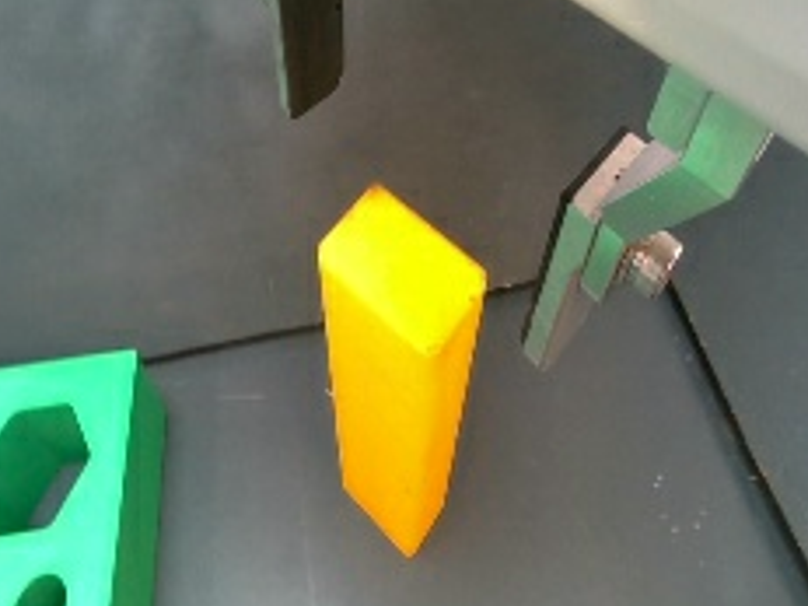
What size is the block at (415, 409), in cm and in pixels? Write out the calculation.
Physical size ≈ 14.3 cm
Edges: (395, 199), (428, 530)
Size in the image = sqrt((428 - 395)^2 + (530 - 199)^2) = 333 px
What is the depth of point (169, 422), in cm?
32.1
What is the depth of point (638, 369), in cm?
33.8
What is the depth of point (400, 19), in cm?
31.8
